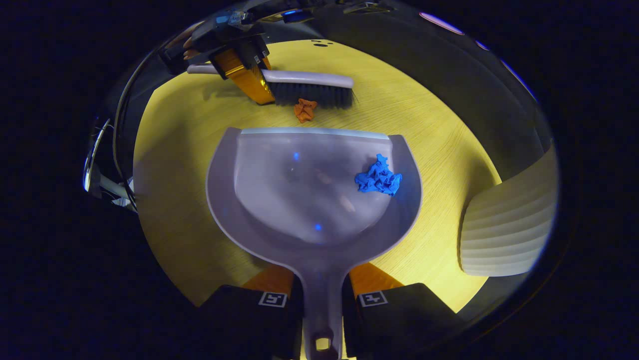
What's the 3D distance pixel 285,240 to the crumpled blue scrap seen at 378,177?
122 millimeters
What is the distance between the camera and the crumpled blue scrap seen at 378,177?
163 millimeters
Between pixel 208,278 and pixel 375,264, how far is it?
226 millimeters
How far back from the lens is pixel 375,264?
166 millimeters
How far apart, point to point, are the dustpan seen at 309,195 and pixel 280,301?
122 millimeters
How far into the scene is the dustpan seen at 309,195, counting from the camera?
169 millimeters
Give the depth of pixel 285,240 relative to the camera.
148 millimeters
Pixel 231,197 and pixel 215,118: distance?
195 millimeters
